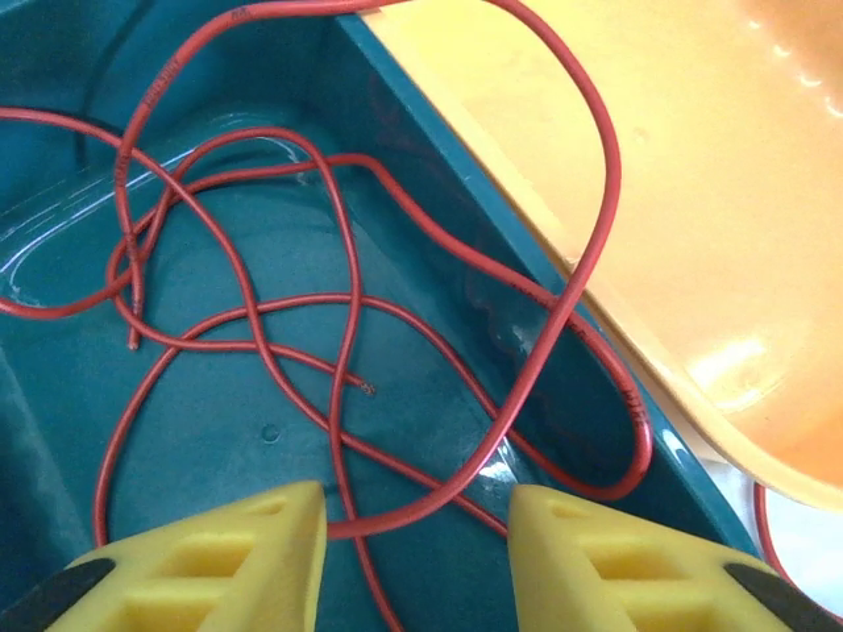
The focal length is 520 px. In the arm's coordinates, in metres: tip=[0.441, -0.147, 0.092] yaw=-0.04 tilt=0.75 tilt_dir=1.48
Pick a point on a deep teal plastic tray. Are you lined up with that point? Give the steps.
Deep teal plastic tray: pixel (217, 437)
Going straight down, the gripper lands at: (406, 495)
Offset right in the image ≈ -0.060 m
Offset up in the image ≈ 0.017 m
Image right, in the arm's axes = (cos(yaw), sin(yaw)) = (cos(-0.04), sin(-0.04)) = (0.999, -0.040)
Image up, in the arm's axes = (-sin(yaw), cos(yaw)) = (0.040, 0.999)
Move = offset right · image right + offset up · image up = -0.060 · (0.999, -0.040) + 0.017 · (0.040, 0.999) = (-0.059, 0.019) m
Target = tip + move = (0.441, -0.147) + (-0.059, 0.019) = (0.382, -0.128) m
Length of the move = √((-0.059)² + 0.019²) = 0.062 m
Lined up (within 0.02 m)? 0.062 ≥ 0.02, so no
